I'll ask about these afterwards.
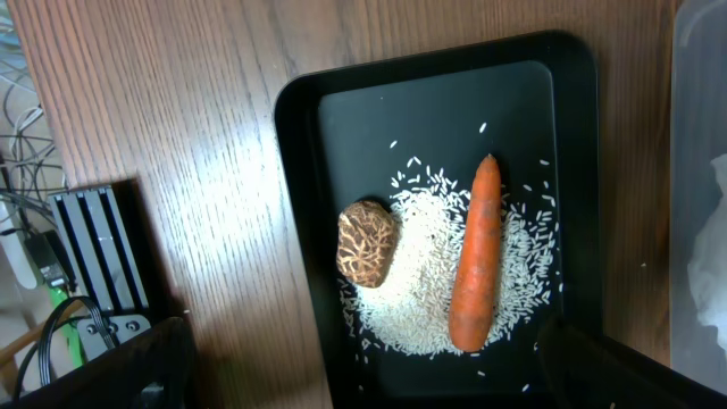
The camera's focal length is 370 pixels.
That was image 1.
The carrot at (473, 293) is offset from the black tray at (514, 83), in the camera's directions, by 2 cm left, 14 cm down and 1 cm forward.
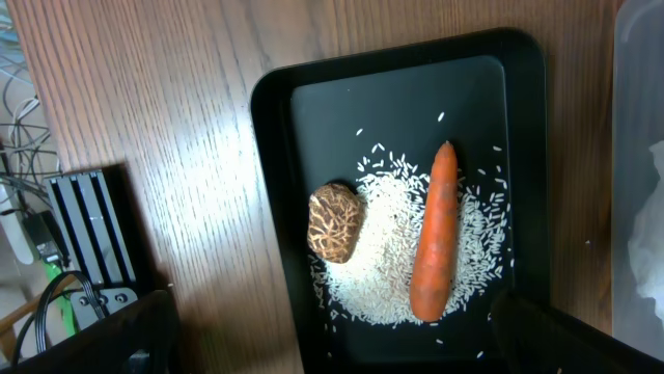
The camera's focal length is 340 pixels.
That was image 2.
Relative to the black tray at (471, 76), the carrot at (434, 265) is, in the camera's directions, 2 cm left, 14 cm down and 1 cm forward.
